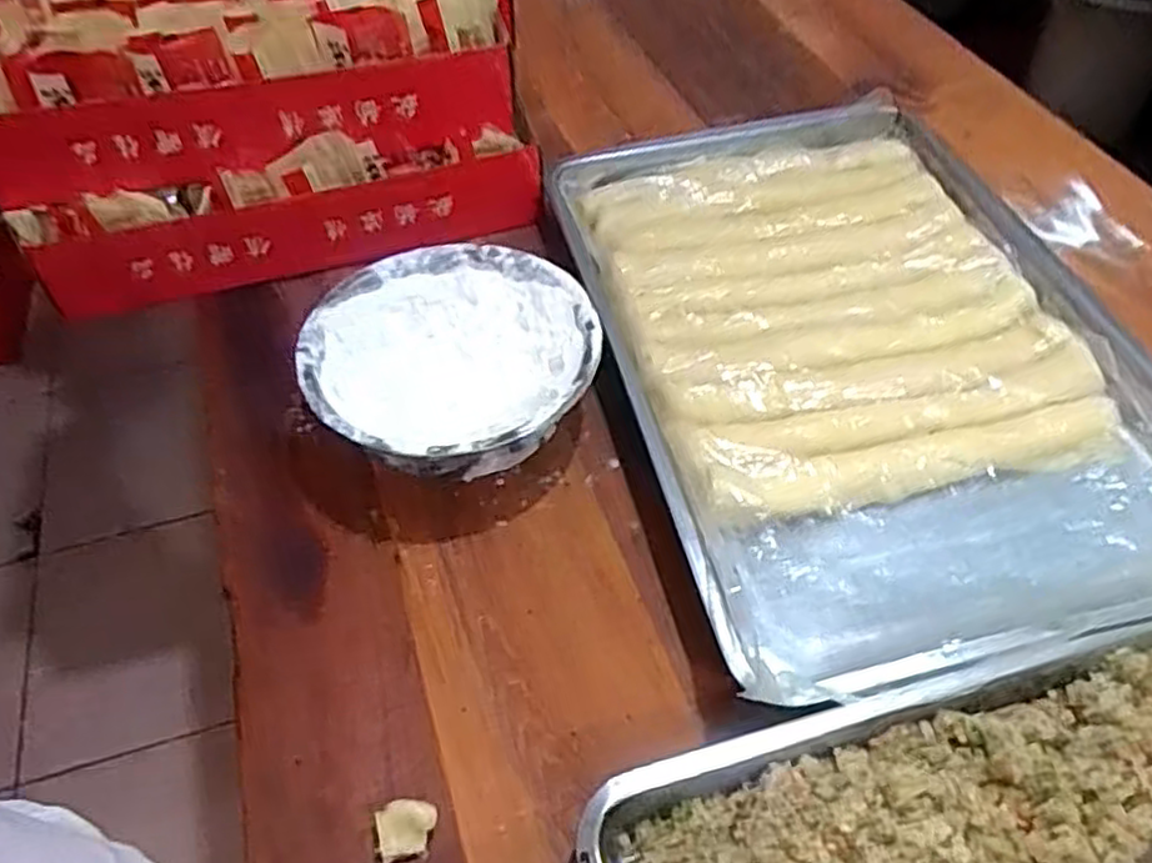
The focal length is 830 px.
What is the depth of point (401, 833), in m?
0.474
